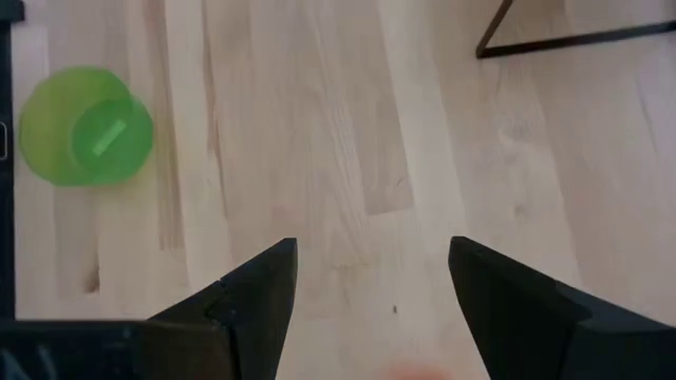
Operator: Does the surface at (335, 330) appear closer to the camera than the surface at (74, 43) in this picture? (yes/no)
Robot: Yes.
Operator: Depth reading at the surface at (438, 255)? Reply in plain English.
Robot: Approximately 323 millimeters.
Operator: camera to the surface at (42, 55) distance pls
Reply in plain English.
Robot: 382 millimeters, roughly.
